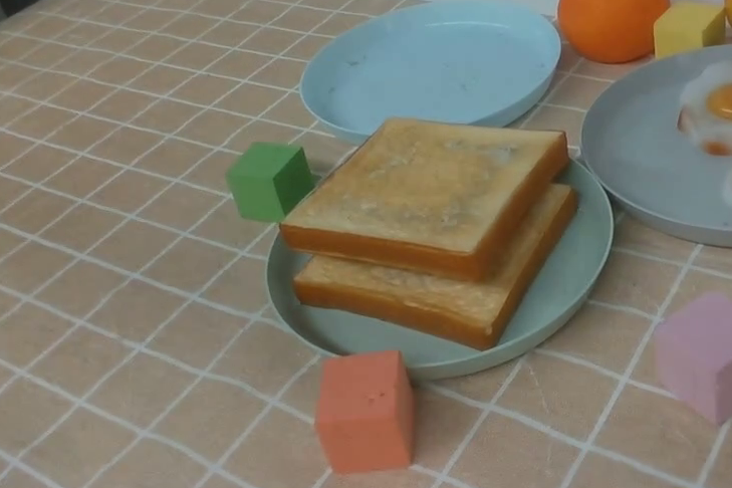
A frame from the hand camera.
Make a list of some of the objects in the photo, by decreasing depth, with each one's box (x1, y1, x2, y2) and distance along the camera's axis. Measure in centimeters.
1. light blue plate: [300, 1, 561, 143], 66.3 cm
2. yellow cube block: [654, 1, 726, 59], 59.2 cm
3. green cube block: [226, 142, 315, 223], 52.9 cm
4. green plate: [266, 162, 614, 381], 46.3 cm
5. toast bread slice: [280, 118, 569, 281], 46.1 cm
6. toast bread slice: [294, 184, 577, 350], 43.6 cm
7. red cube block: [314, 350, 414, 474], 37.5 cm

